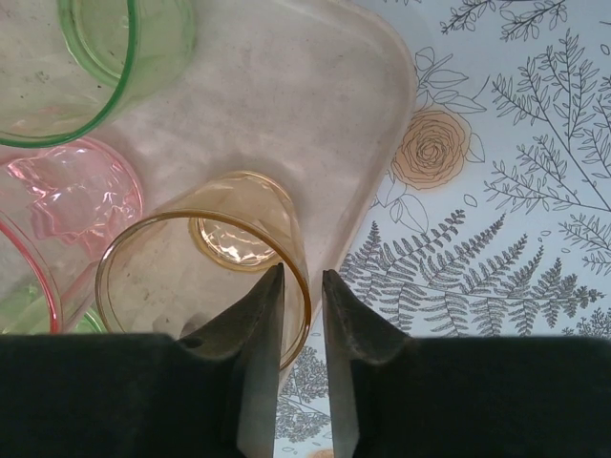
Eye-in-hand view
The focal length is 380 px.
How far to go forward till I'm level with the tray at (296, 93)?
3.0 inches.

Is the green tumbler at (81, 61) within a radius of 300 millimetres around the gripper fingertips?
Yes.

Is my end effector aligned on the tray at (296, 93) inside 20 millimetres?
No.

